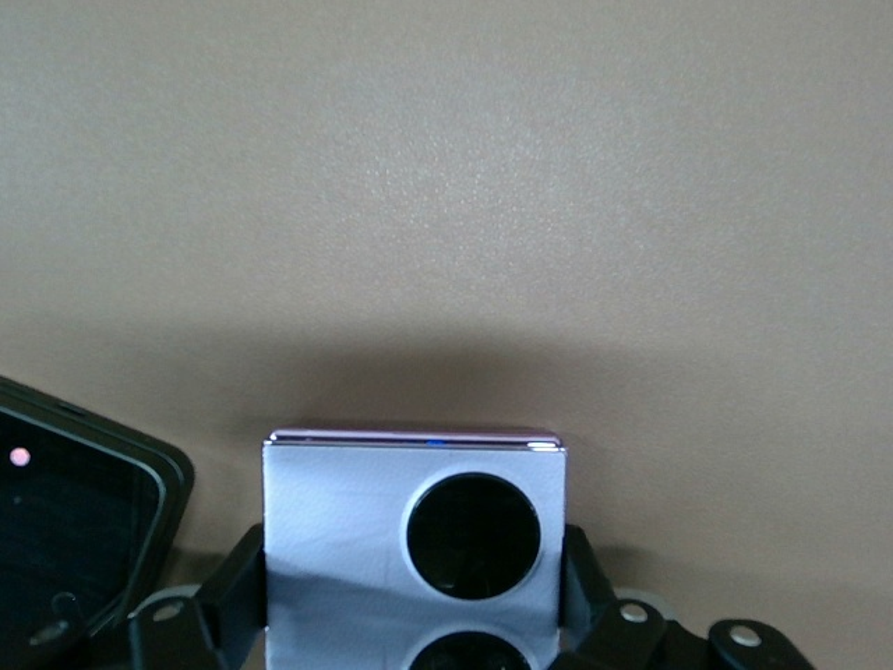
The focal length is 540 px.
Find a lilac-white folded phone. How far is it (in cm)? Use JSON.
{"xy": [415, 538], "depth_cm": 12.9}
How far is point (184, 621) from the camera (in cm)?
10.6
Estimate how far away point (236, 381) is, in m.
0.14
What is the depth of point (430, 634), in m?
0.13
